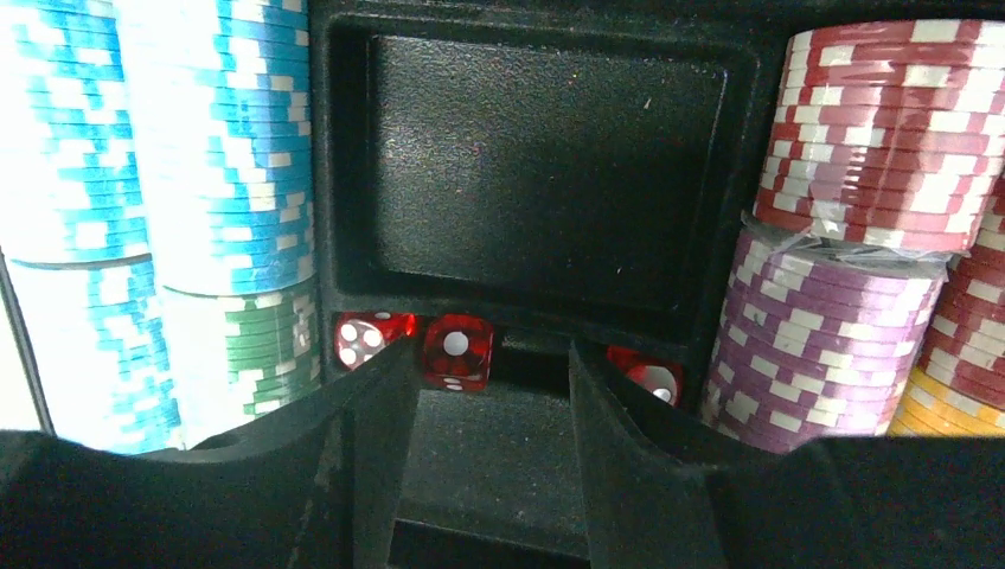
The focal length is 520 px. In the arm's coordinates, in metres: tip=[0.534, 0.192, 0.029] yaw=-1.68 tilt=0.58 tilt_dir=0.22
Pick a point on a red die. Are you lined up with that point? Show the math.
Red die: at (459, 334)
Going straight down, the gripper lands at: (492, 346)
Error right in the picture ≈ -0.008 m
Error up in the picture ≈ 0.006 m
Picture right, in the arm's axes = (cos(yaw), sin(yaw)) = (cos(-1.68), sin(-1.68)) = (-0.109, -0.994)
Picture up, in the arm's axes = (-sin(yaw), cos(yaw)) = (0.994, -0.109)
Move = error right × picture right + error up × picture up = -0.008 × (-0.109, -0.994) + 0.006 × (0.994, -0.109) = (0.007, 0.007) m
New position = tip + move = (0.534, 0.192) + (0.007, 0.007) = (0.541, 0.199) m
Length of the move = √(0.007² + 0.007²) = 0.010 m
Lined up (within 0.02 m)? 0.010 < 0.02, so yes
